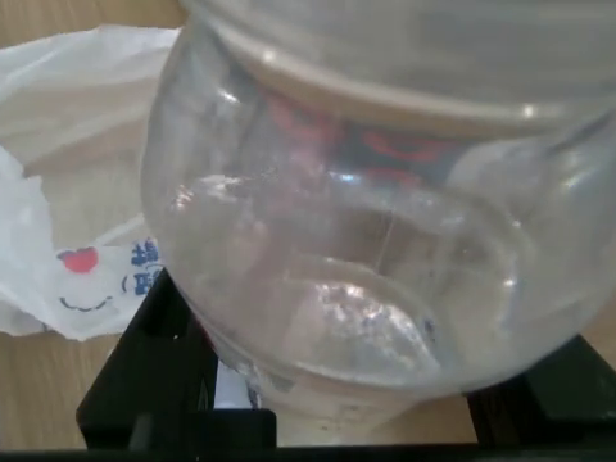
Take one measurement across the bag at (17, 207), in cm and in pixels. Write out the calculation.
Actual size ≈ 23.0 cm
Edge pixels: (8, 331), (30, 42)
Size in pixels = √((30 − 8)² + (331 − 42)²) = 290 px
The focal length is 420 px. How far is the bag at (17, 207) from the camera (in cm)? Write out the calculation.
Distance = focal length × actual size ÷ size in pixels = 420 × 23.0 ÷ 290 = 33.3 cm
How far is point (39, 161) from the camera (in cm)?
37.7
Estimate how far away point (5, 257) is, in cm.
26.0
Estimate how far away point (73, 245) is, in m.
0.360
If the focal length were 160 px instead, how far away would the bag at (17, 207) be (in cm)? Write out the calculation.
Distance = focal length × actual size ÷ size in pixels = 160 × 23.0 ÷ 290 = 12.7 cm
